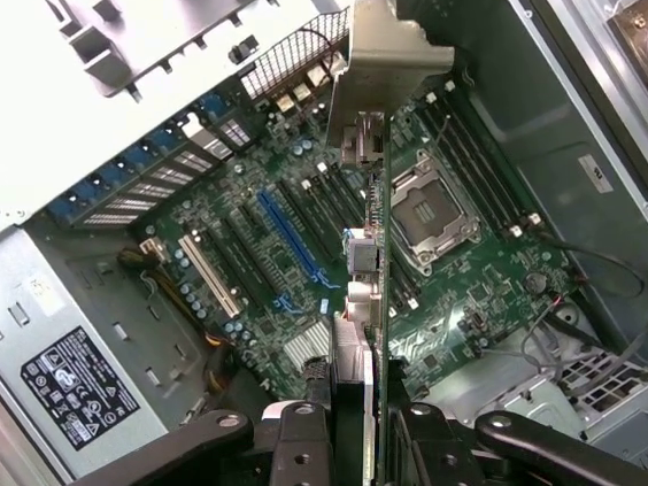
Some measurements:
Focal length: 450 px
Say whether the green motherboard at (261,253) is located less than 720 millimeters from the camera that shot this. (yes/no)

Yes

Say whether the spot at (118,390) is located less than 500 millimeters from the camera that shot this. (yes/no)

Yes

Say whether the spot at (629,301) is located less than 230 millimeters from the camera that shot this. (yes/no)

No

